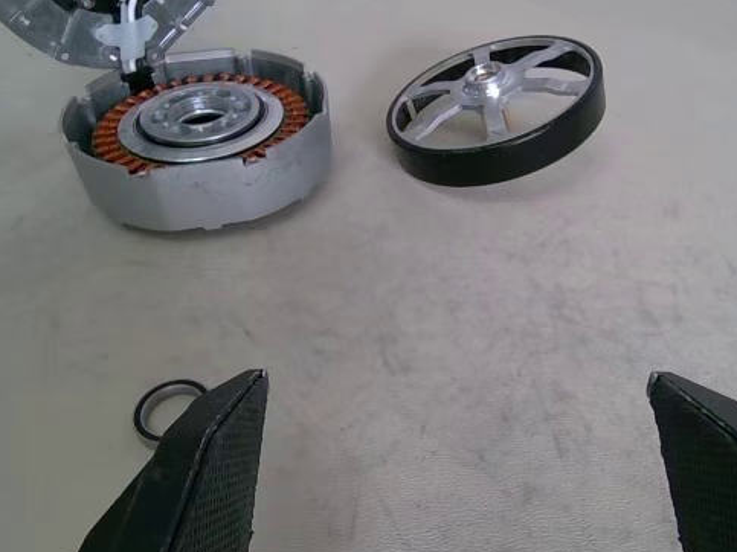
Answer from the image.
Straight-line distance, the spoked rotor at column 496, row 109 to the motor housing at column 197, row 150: 4.3 inches.
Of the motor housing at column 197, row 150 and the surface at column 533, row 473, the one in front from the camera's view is the surface at column 533, row 473.
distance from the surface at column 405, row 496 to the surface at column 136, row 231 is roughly 5.4 inches
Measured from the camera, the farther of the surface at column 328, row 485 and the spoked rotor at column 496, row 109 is the spoked rotor at column 496, row 109.
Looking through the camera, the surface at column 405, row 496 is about 5.1 inches away.
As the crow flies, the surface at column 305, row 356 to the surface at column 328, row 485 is 1.6 inches.
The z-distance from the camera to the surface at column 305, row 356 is 6.4 inches.
